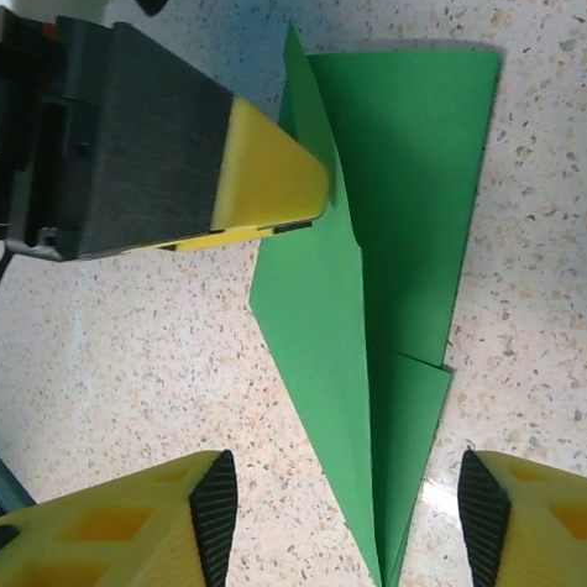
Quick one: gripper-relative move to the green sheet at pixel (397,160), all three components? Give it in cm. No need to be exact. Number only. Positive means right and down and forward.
2, -4, 11
